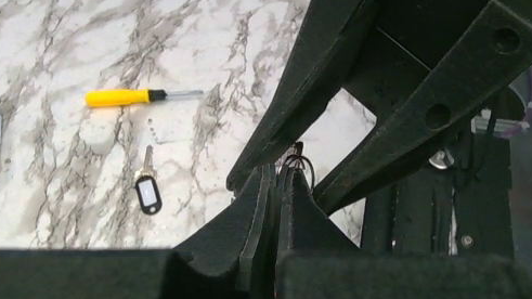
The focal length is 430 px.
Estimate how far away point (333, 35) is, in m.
0.151
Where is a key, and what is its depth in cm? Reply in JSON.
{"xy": [145, 184], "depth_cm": 47.1}
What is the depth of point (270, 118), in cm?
16.5
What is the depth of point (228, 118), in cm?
52.5
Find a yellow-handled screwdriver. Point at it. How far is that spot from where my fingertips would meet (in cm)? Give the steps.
Where the fingertips would meet: at (280, 178), depth ≈ 14.9 cm
Yellow-handled screwdriver: at (124, 96), depth ≈ 52.7 cm
Ahead = object depth − fingertip depth = 52.7 − 14.9 = 37.8 cm
Right of the fingertips ≈ -21.1 cm
Down from the fingertips ≈ -5.3 cm
Distance = √(ahead² + right² + down²) = √(37.8² + (-21.1)² + (-5.3)²) = 43.6 cm
